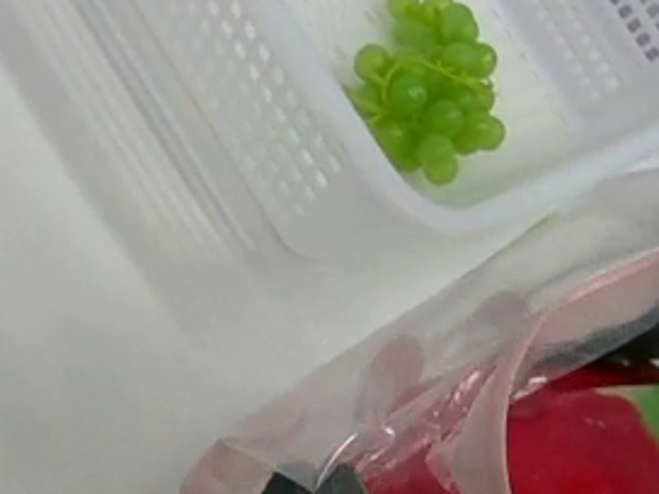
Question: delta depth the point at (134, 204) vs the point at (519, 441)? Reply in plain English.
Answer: Roughly 24.3 centimetres.

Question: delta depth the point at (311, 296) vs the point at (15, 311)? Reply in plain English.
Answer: Roughly 8.4 centimetres.

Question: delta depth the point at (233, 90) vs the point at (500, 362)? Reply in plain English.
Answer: Roughly 25.7 centimetres.

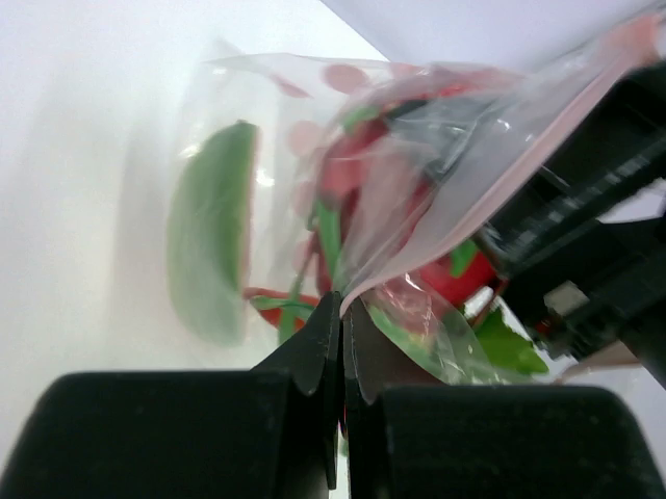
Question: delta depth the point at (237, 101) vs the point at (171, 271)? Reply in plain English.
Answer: Roughly 10.9 centimetres.

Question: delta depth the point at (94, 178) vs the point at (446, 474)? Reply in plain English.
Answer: Roughly 26.2 centimetres.

